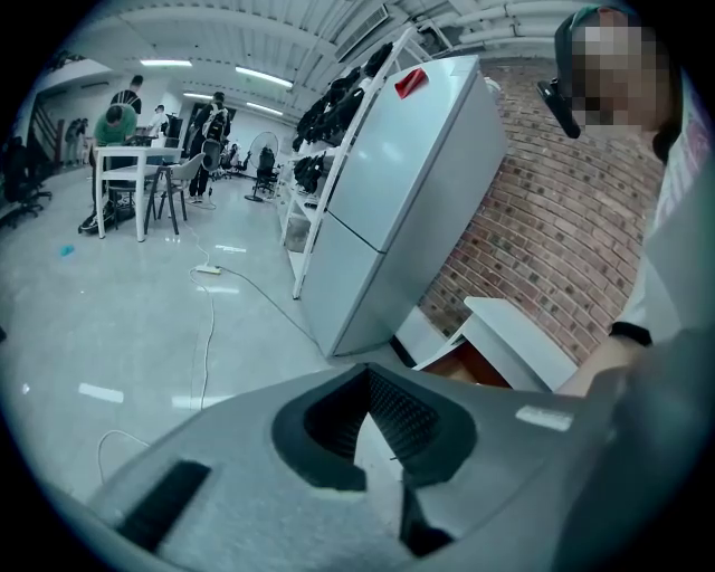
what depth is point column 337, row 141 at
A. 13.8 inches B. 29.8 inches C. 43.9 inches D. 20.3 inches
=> C. 43.9 inches
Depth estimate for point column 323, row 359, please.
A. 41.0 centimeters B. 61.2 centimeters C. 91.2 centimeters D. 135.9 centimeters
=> C. 91.2 centimeters
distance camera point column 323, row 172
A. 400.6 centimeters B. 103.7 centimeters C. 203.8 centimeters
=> B. 103.7 centimeters
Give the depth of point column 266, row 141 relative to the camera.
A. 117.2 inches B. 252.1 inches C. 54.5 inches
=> A. 117.2 inches
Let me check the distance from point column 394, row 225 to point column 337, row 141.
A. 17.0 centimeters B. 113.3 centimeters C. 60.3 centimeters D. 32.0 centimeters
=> B. 113.3 centimeters
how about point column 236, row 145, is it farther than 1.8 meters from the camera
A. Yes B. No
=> A. Yes
